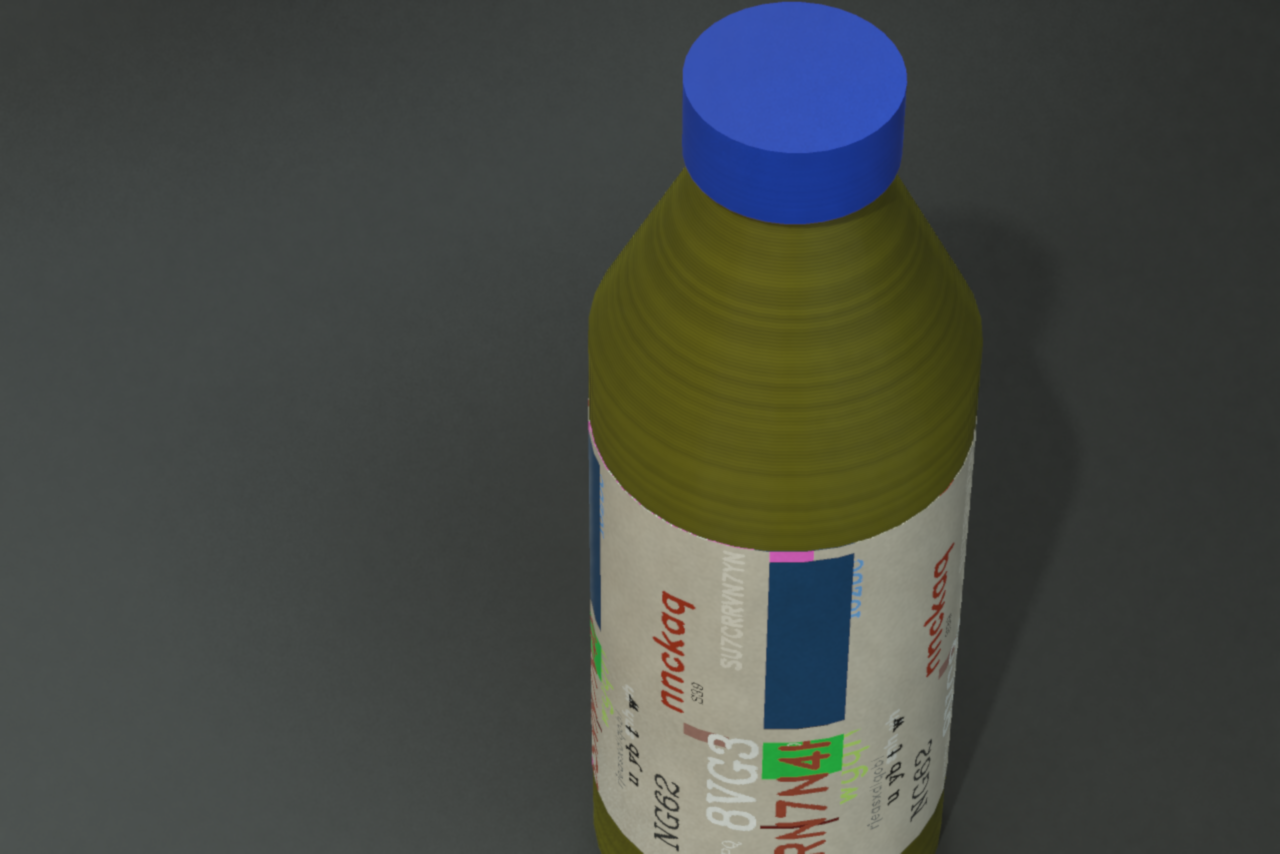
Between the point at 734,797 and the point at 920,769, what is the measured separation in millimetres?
31

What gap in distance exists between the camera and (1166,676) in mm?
702

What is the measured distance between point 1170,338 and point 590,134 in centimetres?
11.7

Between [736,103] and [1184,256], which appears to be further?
[1184,256]

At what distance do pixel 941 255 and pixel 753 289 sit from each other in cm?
3.4

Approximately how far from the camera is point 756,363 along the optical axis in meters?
0.577

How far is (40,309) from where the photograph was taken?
0.760 meters

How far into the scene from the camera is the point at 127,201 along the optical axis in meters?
0.779

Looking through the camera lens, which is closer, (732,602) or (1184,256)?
(732,602)

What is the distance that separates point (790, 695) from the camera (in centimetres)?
61.7

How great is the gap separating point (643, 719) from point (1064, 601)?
0.107 m

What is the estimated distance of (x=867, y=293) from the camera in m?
0.576

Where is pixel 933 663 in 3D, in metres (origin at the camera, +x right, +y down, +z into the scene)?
(0.044, 0.035, 0.630)

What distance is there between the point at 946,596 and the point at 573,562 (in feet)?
0.366

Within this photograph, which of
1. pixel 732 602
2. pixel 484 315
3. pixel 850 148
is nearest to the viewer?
pixel 850 148

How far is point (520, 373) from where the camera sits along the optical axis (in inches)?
29.50

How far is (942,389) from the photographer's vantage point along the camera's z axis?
588mm

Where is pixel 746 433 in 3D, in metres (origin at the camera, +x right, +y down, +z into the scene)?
(0.015, 0.001, 0.581)

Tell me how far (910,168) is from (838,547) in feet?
0.666

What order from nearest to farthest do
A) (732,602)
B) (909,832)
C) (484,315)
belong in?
(732,602)
(909,832)
(484,315)

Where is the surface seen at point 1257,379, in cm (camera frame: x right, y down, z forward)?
(10.9, -0.8, 74.8)

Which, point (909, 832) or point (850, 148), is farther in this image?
point (909, 832)

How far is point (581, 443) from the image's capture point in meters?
0.738
